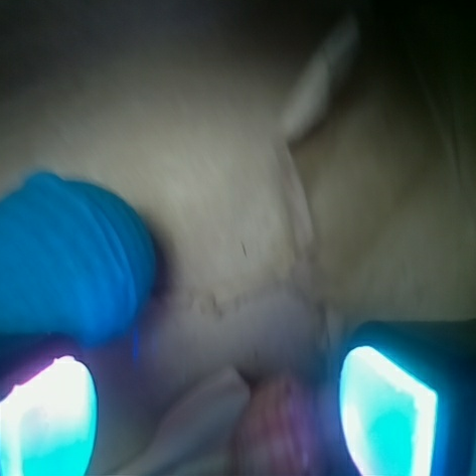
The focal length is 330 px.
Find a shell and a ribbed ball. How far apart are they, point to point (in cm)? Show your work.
Shell: at (276, 430), depth ≈ 8.4 cm
Ribbed ball: at (58, 257), depth ≈ 6.6 cm
Offset across the image ≈ 6.7 cm
Depth offset = 8.4 - 6.6 = 1.8 cm
Straight-line distance = √(offset across the image² + depth offset²) = √(6.7² + 1.8²) = 6.9 cm
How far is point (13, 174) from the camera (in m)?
0.097
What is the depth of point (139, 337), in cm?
9.3
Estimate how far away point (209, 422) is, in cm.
8.8
